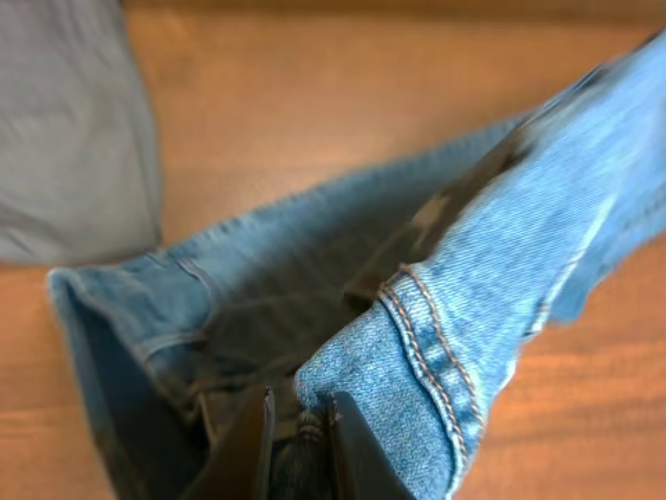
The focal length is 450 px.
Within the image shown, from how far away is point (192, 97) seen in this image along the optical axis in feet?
1.439

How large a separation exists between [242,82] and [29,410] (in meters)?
0.363

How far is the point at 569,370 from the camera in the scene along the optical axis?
49.1 cm

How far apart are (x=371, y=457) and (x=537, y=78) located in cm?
56.5

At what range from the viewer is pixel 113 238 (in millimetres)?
371

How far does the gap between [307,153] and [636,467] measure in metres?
0.477

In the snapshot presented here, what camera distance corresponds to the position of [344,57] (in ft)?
1.576

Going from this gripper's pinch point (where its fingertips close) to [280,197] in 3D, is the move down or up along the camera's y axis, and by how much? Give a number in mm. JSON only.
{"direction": "up", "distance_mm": 86}

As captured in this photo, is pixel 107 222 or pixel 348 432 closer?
pixel 348 432

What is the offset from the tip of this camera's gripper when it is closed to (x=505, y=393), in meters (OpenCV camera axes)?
(0.183, 0.113, 0.376)

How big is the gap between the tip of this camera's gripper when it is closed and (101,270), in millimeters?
334

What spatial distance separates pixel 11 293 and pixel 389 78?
42.6 cm

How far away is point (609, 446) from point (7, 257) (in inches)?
23.77

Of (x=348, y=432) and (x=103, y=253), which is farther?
(x=103, y=253)

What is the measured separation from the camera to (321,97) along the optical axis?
0.469 metres

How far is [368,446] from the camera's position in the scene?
6.9cm

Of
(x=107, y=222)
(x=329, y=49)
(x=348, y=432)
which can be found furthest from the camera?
(x=329, y=49)

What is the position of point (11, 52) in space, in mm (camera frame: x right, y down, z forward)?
(-266, -164, 352)

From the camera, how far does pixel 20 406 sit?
370mm

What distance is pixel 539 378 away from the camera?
0.482 metres

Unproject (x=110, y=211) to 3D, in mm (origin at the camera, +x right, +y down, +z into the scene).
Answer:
(-190, -32, 370)

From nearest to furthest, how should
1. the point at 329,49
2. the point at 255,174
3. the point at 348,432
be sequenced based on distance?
the point at 348,432, the point at 255,174, the point at 329,49

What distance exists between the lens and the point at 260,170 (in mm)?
445

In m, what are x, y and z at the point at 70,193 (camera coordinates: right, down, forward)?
(-0.221, -0.047, 0.362)

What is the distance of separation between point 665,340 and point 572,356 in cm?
11.7

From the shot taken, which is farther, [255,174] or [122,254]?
[255,174]

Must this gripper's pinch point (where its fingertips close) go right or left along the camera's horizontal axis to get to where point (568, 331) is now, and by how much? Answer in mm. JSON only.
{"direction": "right", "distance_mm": 258}
